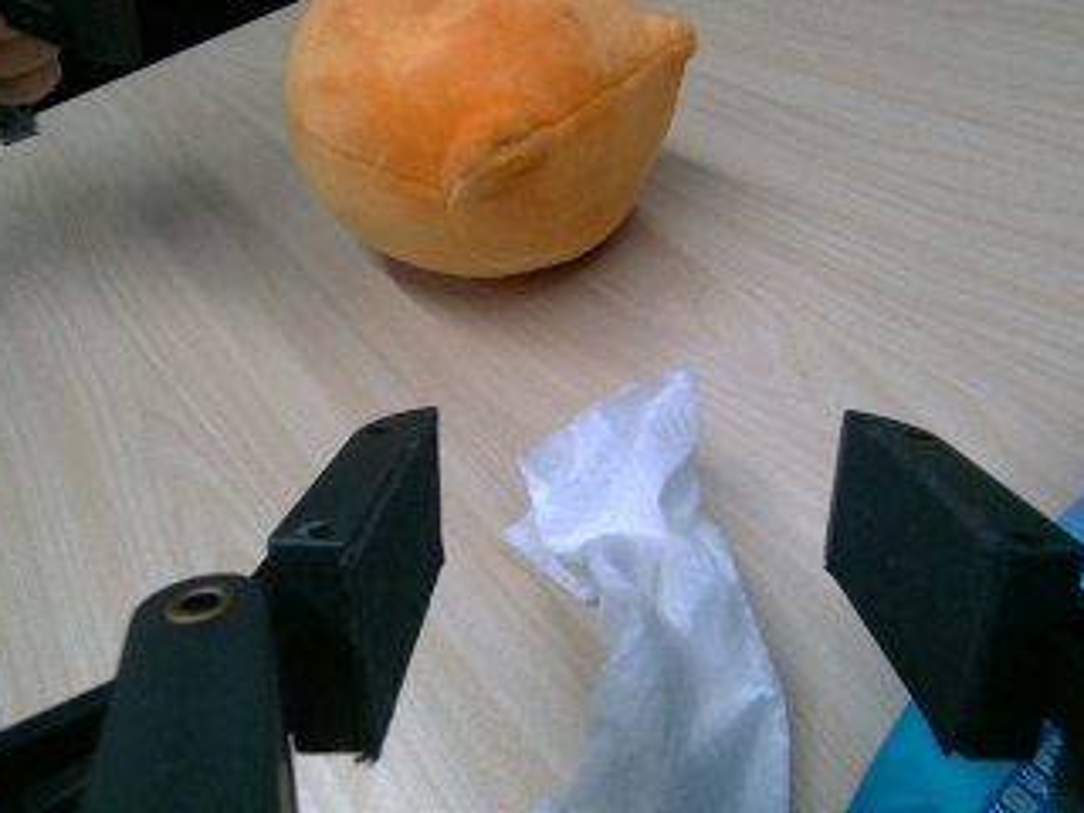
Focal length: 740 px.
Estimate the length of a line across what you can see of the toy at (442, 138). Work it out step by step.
True size ≈ 12.5 cm
Endpoints: (293, 138), (662, 138)
Size in pixels = 662 - 293 = 369 px
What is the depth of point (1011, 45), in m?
0.345
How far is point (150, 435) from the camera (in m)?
0.262
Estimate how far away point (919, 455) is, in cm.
7.9
